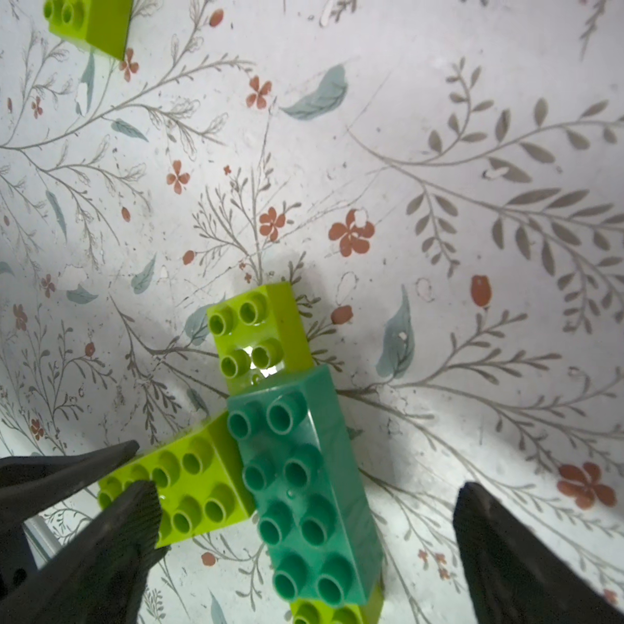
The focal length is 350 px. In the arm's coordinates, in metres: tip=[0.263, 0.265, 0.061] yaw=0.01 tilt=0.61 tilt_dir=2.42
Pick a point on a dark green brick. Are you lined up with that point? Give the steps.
Dark green brick: at (303, 486)
Spot straight below the gripper: (330, 479)
Gap right in the picture ≈ -0.007 m
Gap up in the picture ≈ -0.002 m
Picture right, in the arm's axes = (cos(yaw), sin(yaw)) = (cos(0.01), sin(0.01)) = (1.000, 0.010)
Picture up, in the arm's axes = (-sin(yaw), cos(yaw)) = (-0.010, 1.000)
Move = gap right × picture right + gap up × picture up = -0.007 × (1.000, 0.010) + (-0.002) × (-0.010, 1.000) = (-0.007, -0.002) m
Goal = tip + move = (0.263, 0.265) + (-0.007, -0.002) = (0.256, 0.263) m
Distance to move = √((-0.007)² + (-0.002)²) = 0.007 m
Lined up (within 0.02 m)? 0.007 < 0.02, so yes
